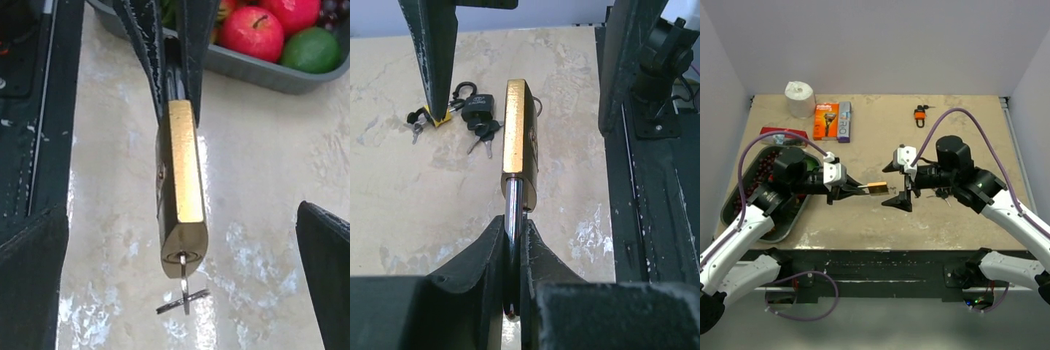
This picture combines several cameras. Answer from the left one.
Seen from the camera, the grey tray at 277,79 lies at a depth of 46.2 cm.
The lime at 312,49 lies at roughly 45.5 cm from the camera.
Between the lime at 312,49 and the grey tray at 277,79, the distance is 5.4 cm.
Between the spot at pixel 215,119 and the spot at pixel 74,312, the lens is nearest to the spot at pixel 74,312.
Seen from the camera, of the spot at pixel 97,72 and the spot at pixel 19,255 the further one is the spot at pixel 97,72.
